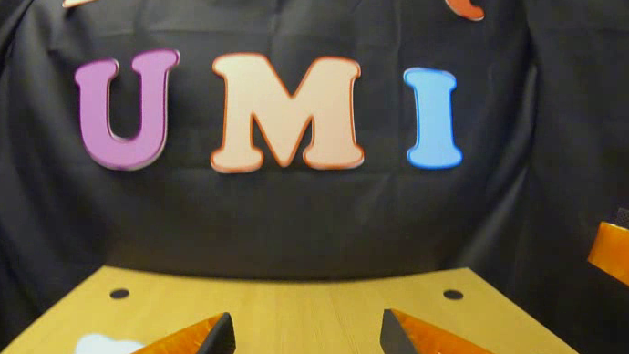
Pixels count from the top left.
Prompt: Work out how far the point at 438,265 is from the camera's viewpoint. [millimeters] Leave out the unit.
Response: 770

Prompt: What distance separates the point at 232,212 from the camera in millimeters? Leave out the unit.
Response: 651

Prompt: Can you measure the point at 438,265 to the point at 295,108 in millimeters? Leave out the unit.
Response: 636

